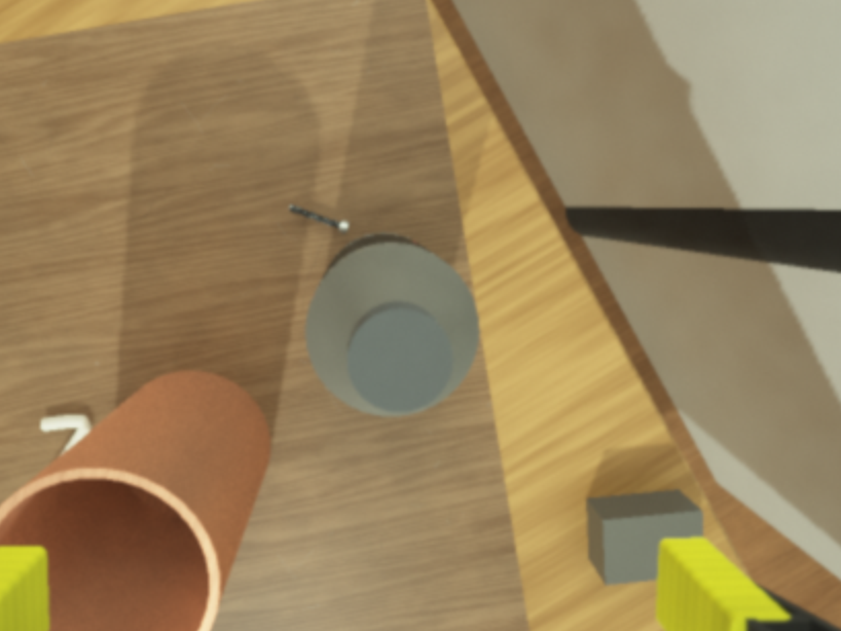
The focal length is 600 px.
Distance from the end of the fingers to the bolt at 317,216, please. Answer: 20.3 cm.
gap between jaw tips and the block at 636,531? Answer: 24.0 cm.
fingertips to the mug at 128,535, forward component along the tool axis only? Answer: 16.9 cm.
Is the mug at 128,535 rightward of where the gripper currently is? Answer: No.
